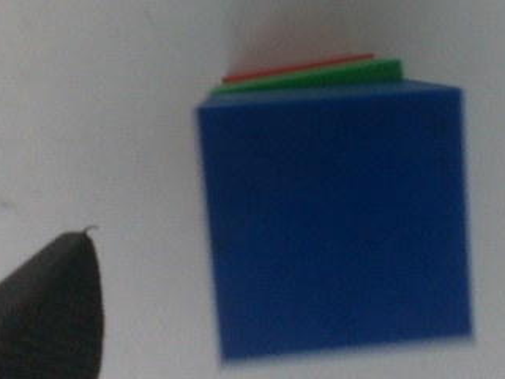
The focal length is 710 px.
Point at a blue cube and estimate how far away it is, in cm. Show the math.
Pixel: (335, 158)
Edges: (211, 229), (464, 206)
Size in the image = sqrt((464 - 211)**2 + (229 - 206)**2) = 254 px
True size ~ 5.9 cm
Depth = focal length * true size / size in the image = 710 * 5.9 / 254 = 16.5 cm
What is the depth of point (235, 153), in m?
0.151
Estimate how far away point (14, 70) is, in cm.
25.8
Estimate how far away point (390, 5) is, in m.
0.265
